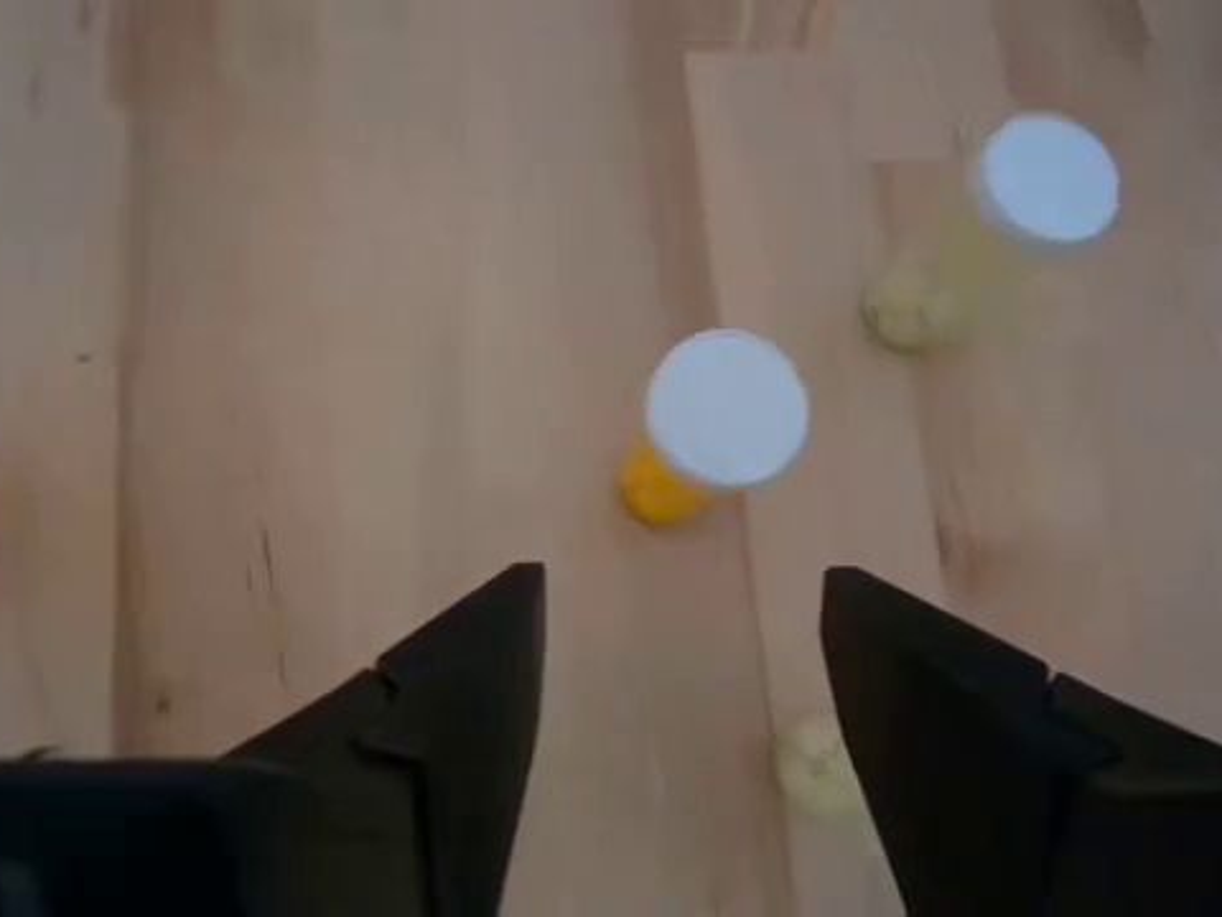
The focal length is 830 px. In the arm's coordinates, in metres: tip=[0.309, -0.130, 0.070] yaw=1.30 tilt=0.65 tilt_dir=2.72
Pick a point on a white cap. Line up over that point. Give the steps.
White cap: at (729, 411)
Where the gripper would land: (623, 652)
Gap right in the picture ≈ 0.011 m
Gap up in the picture ≈ 0.035 m
Picture right, in the arm's axes = (cos(yaw), sin(yaw)) = (cos(1.30), sin(1.30)) = (0.267, 0.964)
Picture up, in the arm's axes = (-sin(yaw), cos(yaw)) = (-0.964, 0.267)
Move = gap right · picture right + gap up · picture up = 0.011 · (0.267, 0.964) + 0.035 · (-0.964, 0.267) = (-0.031, 0.020) m
New position = tip + move = (0.309, -0.130) + (-0.031, 0.020) = (0.278, -0.110) m
Distance to move = √((-0.031)² + 0.020²) = 0.037 m
Lined up to begin with (within 0.02 m)? 0.037 ≥ 0.02, so no
